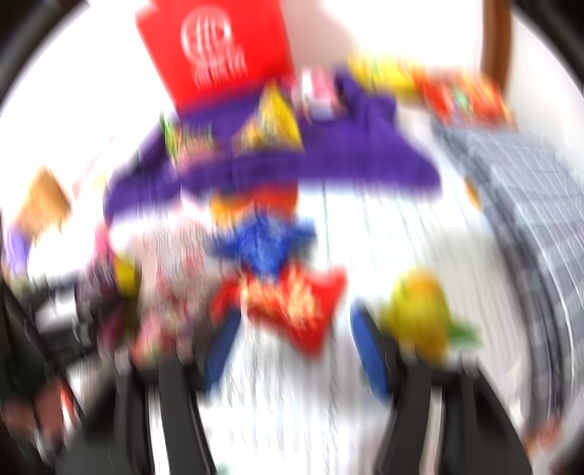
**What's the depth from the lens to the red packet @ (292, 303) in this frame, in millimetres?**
123 mm

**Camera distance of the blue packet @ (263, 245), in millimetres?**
137 mm

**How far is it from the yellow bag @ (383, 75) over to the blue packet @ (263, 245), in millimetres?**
334 mm

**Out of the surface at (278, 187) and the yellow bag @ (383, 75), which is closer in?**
the surface at (278, 187)

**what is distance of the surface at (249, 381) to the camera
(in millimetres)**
117 mm

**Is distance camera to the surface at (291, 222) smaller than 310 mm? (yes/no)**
yes

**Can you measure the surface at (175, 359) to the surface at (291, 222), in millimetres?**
124 mm

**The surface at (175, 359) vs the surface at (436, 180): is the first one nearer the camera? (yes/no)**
yes

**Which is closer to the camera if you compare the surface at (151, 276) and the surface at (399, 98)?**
the surface at (151, 276)

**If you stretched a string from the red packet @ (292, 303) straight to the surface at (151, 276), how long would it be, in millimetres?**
102 mm

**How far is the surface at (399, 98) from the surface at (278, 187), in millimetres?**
288 mm

